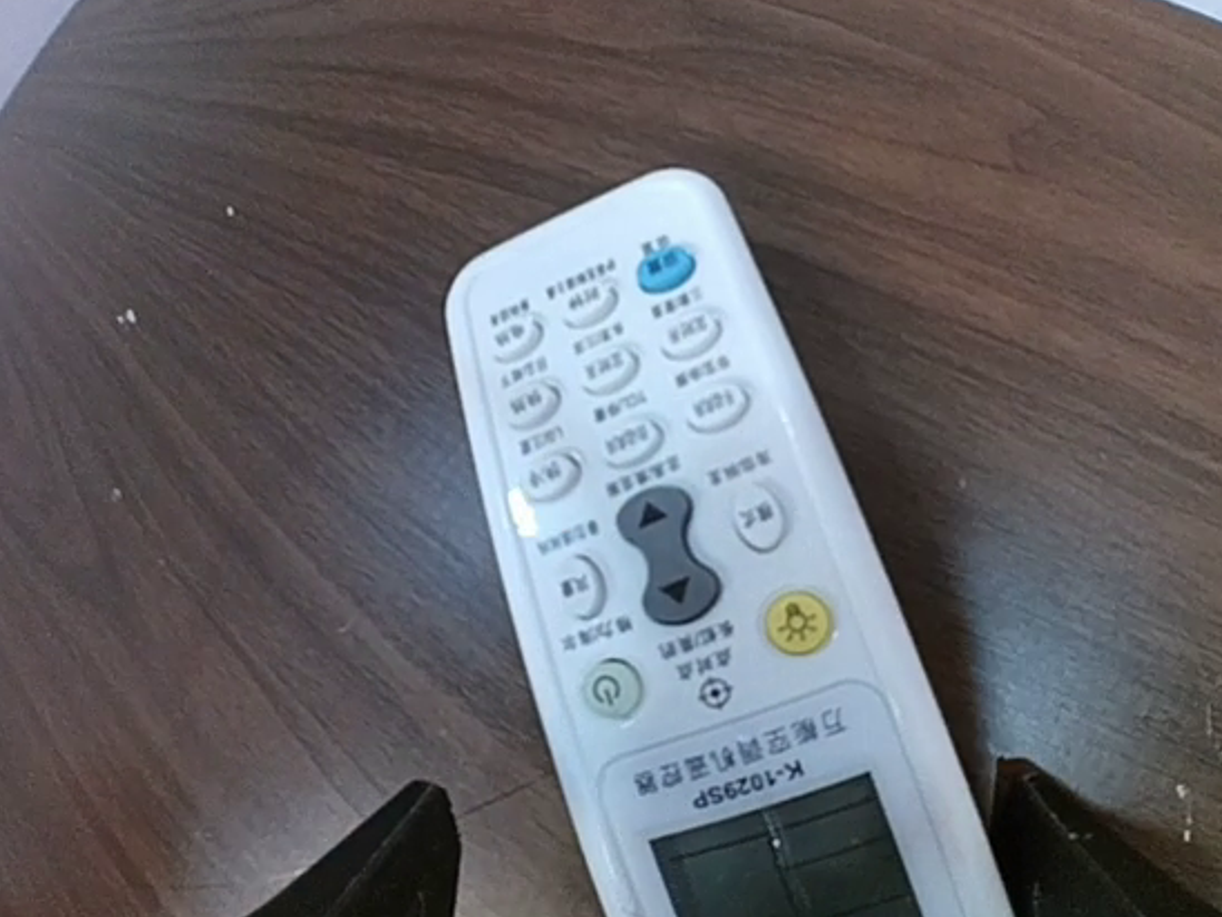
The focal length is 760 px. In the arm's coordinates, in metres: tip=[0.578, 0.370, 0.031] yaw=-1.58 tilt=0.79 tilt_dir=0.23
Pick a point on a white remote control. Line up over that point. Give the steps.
White remote control: at (765, 788)
Where the gripper would land: (727, 831)
Offset right in the image: about 0.008 m
Offset up in the image: about 0.008 m
Image right, in the arm's axes = (cos(yaw), sin(yaw)) = (cos(-1.58), sin(-1.58)) = (-0.009, -1.000)
Image up, in the arm's axes = (-sin(yaw), cos(yaw)) = (1.000, -0.009)
Move = offset right * image right + offset up * image up = 0.008 * (-0.009, -1.000) + 0.008 * (1.000, -0.009) = (0.008, -0.008) m
Goal = tip + move = (0.578, 0.370) + (0.008, -0.008) = (0.586, 0.362) m
Length of the move = sqrt(0.008^2 + (-0.008)^2) = 0.011 m
Lined up before moving (within 0.02 m)? 0.011 < 0.02, so yes
